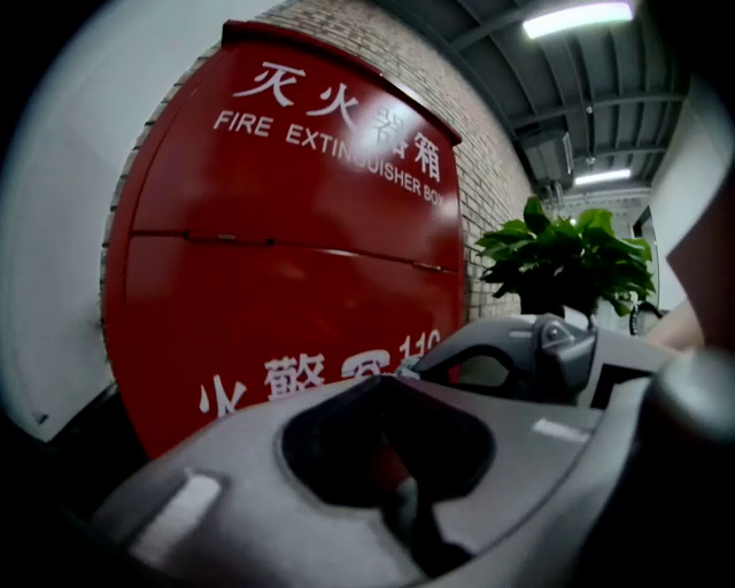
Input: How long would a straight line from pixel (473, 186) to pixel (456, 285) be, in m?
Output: I get 0.761 metres.
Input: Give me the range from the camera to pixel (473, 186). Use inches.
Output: Somewhere near 26.6 inches.
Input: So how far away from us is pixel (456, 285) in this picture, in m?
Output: 0.211 metres or so.
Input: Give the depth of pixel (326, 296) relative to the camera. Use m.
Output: Estimated at 0.115 metres.
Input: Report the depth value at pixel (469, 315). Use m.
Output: 0.642 metres.
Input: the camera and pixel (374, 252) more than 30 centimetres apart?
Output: nope
